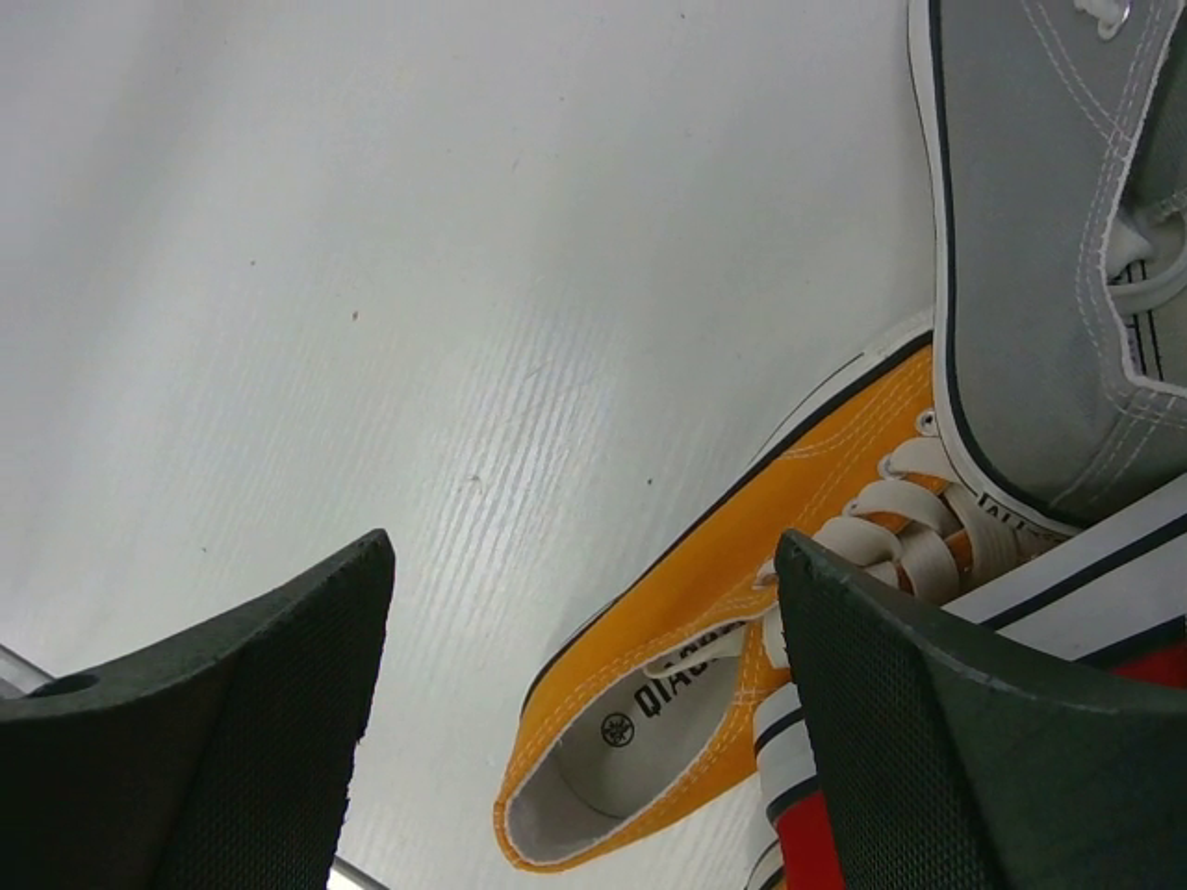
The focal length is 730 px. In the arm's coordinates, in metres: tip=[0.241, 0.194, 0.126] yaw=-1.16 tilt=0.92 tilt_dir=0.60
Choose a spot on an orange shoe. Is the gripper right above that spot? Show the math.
Orange shoe: at (742, 612)
Going straight down, the gripper lands at: (662, 514)
Offset right in the image ≈ 0.031 m
Offset up in the image ≈ -0.021 m
Image right, in the arm's axes = (cos(yaw), sin(yaw)) = (cos(-1.16), sin(-1.16)) = (0.399, -0.917)
Image up, in the arm's axes = (-sin(yaw), cos(yaw)) = (0.917, 0.399)
Move = offset right × image right + offset up × image up = 0.031 × (0.399, -0.917) + (-0.021) × (0.917, 0.399) = (-0.007, -0.037) m
New position = tip + move = (0.241, 0.194) + (-0.007, -0.037) = (0.234, 0.157) m
Length of the move = √((-0.007)² + (-0.037)²) = 0.038 m
Lined up (within 0.02 m)? 0.038 ≥ 0.02, so no
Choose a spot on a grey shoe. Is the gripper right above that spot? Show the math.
Grey shoe: at (1039, 223)
Going straight down, the gripper lands at: (662, 514)
Offset right in the image ≈ 0.100 m
Offset up in the image ≈ 0.071 m
Image right, in the arm's axes = (cos(yaw), sin(yaw)) = (cos(-1.16), sin(-1.16)) = (0.399, -0.917)
Image up, in the arm's axes = (-sin(yaw), cos(yaw)) = (0.917, 0.399)
Move = offset right × image right + offset up × image up = 0.100 × (0.399, -0.917) + 0.071 × (0.917, 0.399) = (0.105, -0.063) m
New position = tip + move = (0.241, 0.194) + (0.105, -0.063) = (0.346, 0.131) m
Length of the move = √(0.105² + (-0.063)²) = 0.122 m
Lined up (within 0.02 m)? 0.122 ≥ 0.02, so no
